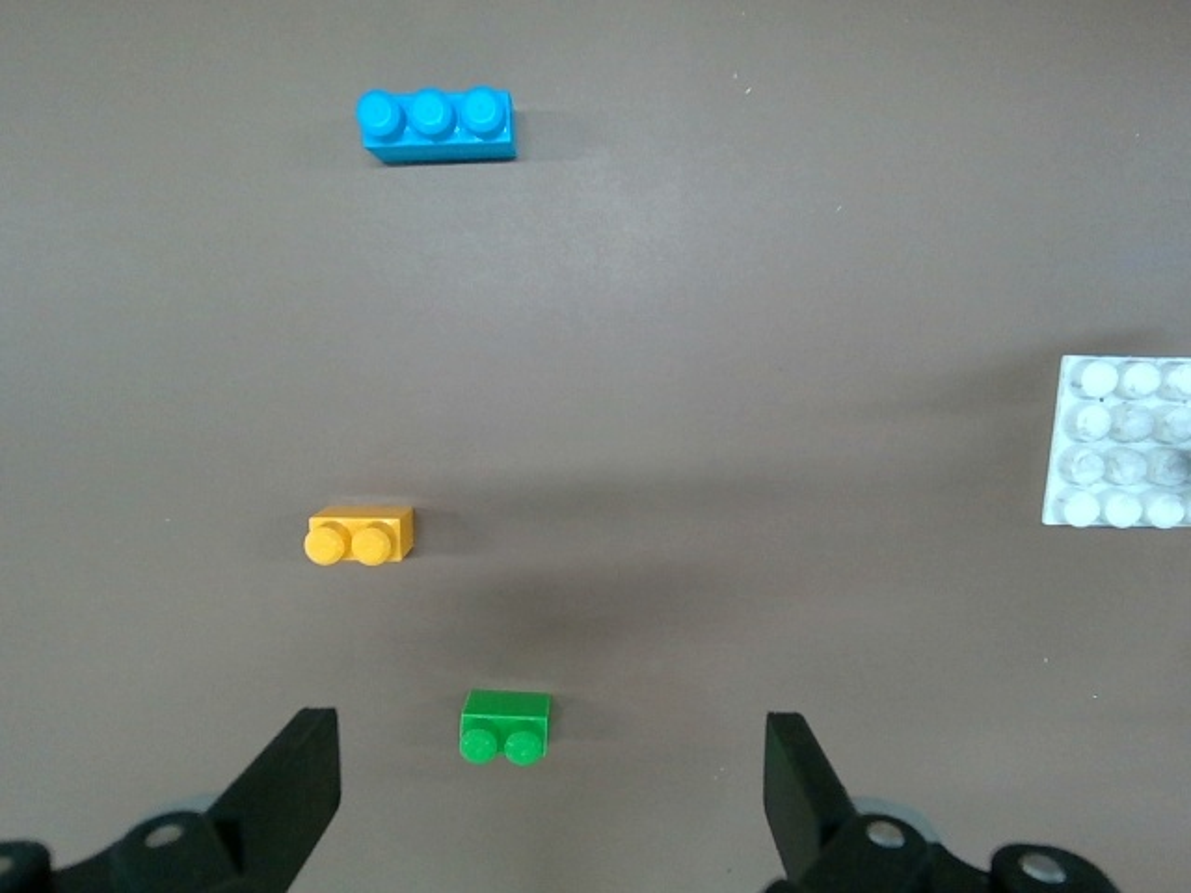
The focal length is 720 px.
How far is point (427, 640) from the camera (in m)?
0.549
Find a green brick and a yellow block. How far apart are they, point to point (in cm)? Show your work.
Green brick: pixel (507, 724), depth ≈ 51.7 cm
Yellow block: pixel (369, 534), depth ≈ 47.7 cm
Difference across the image ≈ 16.5 cm
Depth difference = 51.7 - 47.7 = 4.0 cm
Distance = sqrt(difference across the image^2 + depth difference^2) = sqrt(16.5^2 + 4.0^2) = 17.0 cm
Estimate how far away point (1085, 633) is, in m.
0.561
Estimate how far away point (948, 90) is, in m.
0.492
